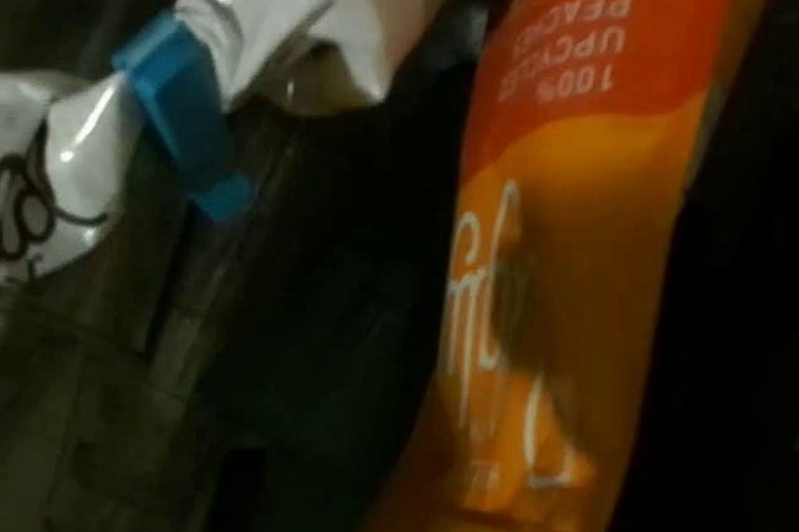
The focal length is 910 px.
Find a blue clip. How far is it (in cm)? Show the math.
Pixel: (164, 62)
Edge pixels: (158, 138), (221, 102)
Size in the image = √((221 − 158)² + (138 − 102)²) = 73 px
Real size ≈ 1.5 cm
Distance from the camera = focal length × real size / size in the image = 910 × 1.5 / 73 = 18.7 cm
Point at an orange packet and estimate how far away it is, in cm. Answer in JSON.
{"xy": [595, 75], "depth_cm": 17.6}
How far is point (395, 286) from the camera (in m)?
0.294
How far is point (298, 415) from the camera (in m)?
0.290
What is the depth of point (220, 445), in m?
0.389
